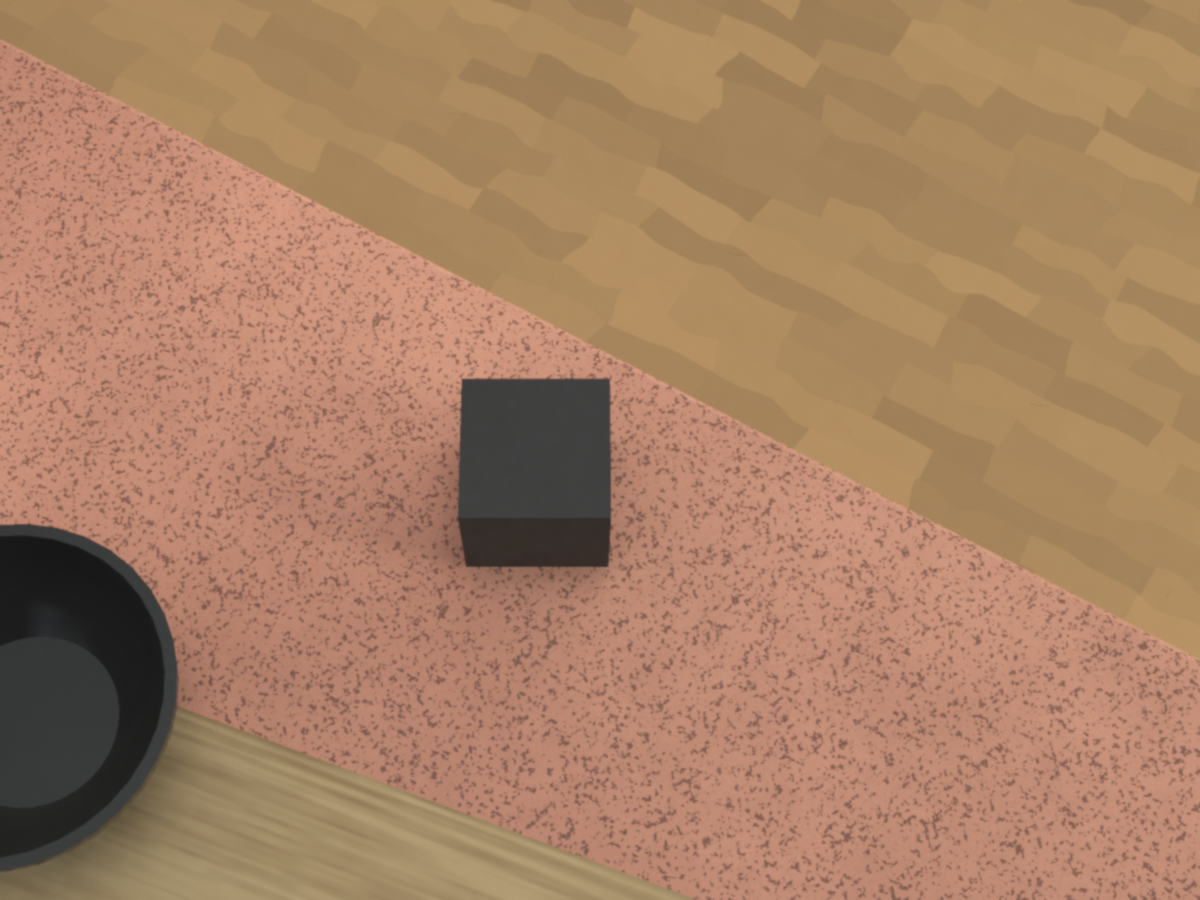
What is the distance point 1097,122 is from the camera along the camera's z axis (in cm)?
154.1

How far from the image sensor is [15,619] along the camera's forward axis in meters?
0.456

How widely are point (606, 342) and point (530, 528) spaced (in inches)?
40.01

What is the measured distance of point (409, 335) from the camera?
49.7cm

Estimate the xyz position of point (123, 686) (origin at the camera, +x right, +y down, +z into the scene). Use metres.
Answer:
(-0.120, 0.060, 0.452)

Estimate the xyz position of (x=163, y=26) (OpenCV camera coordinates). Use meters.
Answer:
(-0.382, -0.370, 1.565)

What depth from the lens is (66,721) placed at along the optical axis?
45.0cm

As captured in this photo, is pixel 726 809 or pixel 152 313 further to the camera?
pixel 152 313

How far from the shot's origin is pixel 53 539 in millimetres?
438

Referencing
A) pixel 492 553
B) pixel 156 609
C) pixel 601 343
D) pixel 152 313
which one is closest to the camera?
pixel 156 609

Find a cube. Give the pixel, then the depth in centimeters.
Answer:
[535,472], 44.2 centimeters

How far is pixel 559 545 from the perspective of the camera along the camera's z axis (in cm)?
45.6

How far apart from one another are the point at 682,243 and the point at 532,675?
41.67 inches

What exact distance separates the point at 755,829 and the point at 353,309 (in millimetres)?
180

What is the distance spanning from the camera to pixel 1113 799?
17.74 inches

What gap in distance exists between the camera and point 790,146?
5.012 ft

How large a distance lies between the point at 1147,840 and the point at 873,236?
3.570ft

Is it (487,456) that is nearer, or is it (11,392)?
(487,456)
